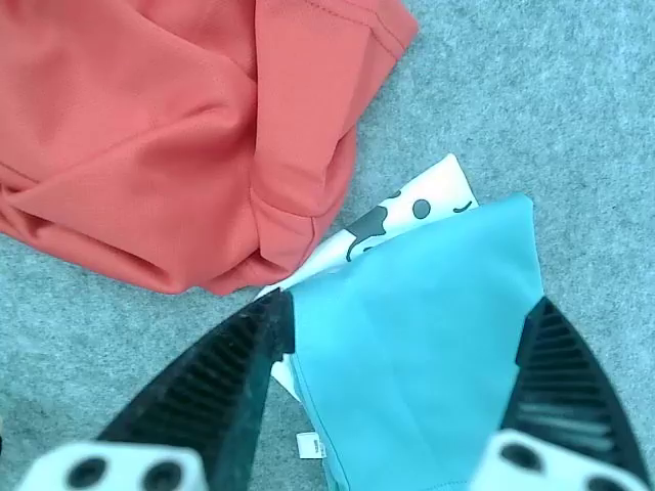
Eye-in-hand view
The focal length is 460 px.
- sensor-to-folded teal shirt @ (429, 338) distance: 24.2 cm
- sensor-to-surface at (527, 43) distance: 23.2 cm
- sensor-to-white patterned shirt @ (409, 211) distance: 23.2 cm
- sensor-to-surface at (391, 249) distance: 22.9 cm
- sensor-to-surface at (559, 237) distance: 27.5 cm
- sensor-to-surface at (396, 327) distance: 23.1 cm
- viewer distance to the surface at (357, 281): 22.2 cm
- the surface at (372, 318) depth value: 22.4 cm
